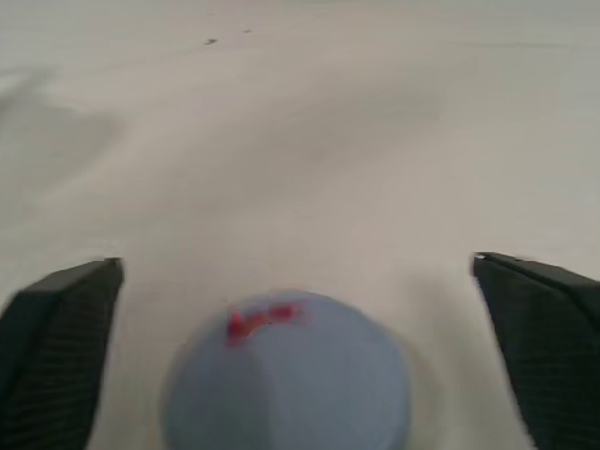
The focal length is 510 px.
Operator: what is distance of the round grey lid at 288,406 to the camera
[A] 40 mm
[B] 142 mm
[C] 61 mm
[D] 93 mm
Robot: [D]
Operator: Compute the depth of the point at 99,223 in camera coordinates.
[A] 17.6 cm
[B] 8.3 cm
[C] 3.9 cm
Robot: [A]
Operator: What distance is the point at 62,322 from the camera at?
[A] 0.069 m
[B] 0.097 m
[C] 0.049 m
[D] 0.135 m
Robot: [A]
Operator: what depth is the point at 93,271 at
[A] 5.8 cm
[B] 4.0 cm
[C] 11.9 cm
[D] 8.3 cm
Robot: [D]
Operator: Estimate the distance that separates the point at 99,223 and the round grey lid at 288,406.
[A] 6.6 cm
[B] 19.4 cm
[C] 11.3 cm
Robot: [C]
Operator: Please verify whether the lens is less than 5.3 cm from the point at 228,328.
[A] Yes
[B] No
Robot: [B]
